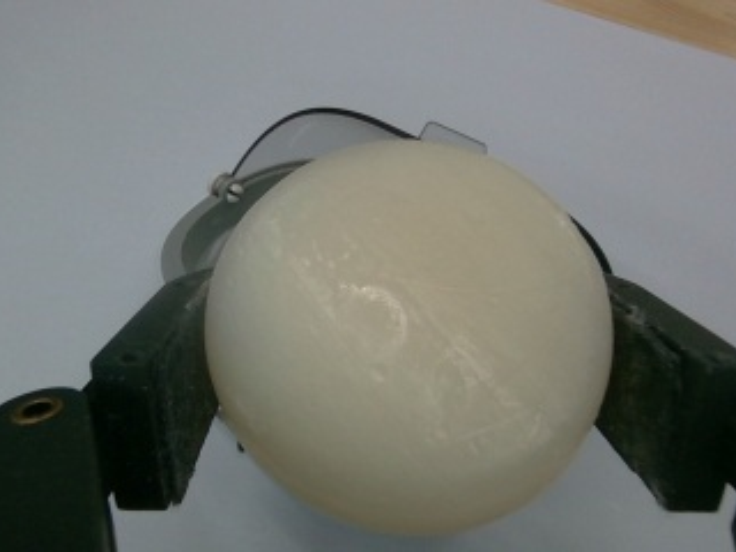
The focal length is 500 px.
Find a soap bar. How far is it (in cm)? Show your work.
Location: (408, 336)
Edge pixels: (267, 194), (554, 480)
Apparent span = √((554 − 267)² + (480 − 194)²) = 405 px
Actual span ≈ 6.1 cm
Depth = focal length × actual span ÷ apparent span = 500 × 6.1 ÷ 405 = 7.5 cm
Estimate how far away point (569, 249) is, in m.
0.079
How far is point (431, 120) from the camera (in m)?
0.239
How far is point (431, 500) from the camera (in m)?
0.065
